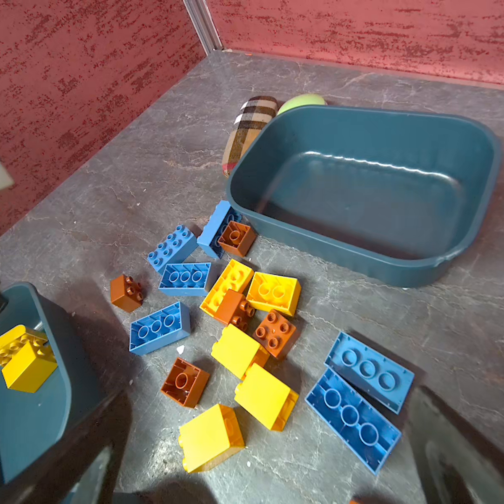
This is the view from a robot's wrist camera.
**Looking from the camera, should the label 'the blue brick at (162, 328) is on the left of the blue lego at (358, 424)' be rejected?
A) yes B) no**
B)

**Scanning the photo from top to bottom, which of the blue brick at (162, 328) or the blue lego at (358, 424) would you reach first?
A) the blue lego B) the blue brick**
B)

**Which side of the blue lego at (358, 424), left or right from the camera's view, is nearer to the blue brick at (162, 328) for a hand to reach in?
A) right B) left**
B)

